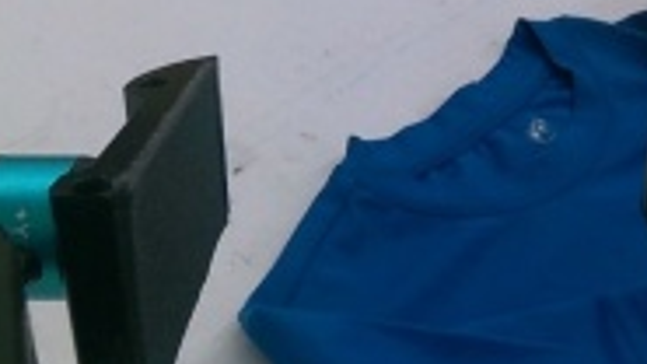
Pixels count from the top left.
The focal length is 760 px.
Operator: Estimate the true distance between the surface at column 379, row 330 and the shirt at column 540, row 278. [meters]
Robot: Around 0.061 meters
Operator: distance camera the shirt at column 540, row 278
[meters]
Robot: Around 0.252 meters
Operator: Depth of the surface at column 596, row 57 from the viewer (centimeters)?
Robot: Around 33.8 centimeters
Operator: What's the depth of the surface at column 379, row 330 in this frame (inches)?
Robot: Around 9.0 inches
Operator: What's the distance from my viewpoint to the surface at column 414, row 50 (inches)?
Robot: Around 13.5 inches
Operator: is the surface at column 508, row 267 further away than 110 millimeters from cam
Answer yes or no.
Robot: Yes
